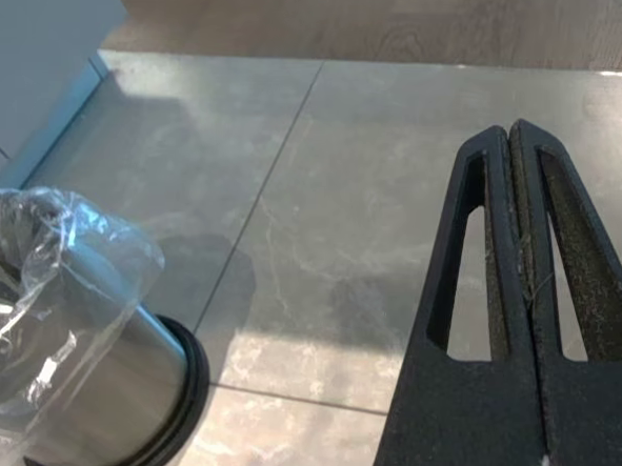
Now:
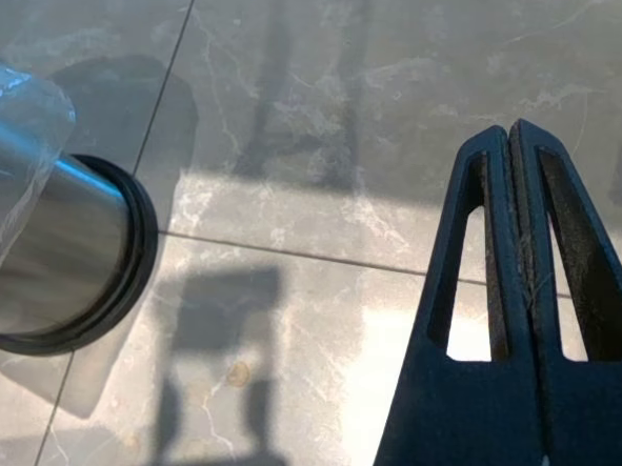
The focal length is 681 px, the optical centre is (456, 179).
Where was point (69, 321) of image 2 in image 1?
[119, 461]
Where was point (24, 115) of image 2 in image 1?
[127, 256]
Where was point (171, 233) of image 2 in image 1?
[220, 384]
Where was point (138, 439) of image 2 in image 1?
out of view
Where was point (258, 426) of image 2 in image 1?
out of view
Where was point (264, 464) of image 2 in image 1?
out of view
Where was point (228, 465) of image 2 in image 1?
out of view
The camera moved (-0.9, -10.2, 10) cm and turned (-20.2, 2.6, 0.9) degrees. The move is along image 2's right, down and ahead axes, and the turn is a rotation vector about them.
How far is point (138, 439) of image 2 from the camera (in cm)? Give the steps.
Match in image 1: out of view, so can't triangulate
Estimated depth ≈ 68.8 cm
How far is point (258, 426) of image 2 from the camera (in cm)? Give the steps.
Match in image 1: out of view, so can't triangulate
Estimated depth ≈ 68.0 cm
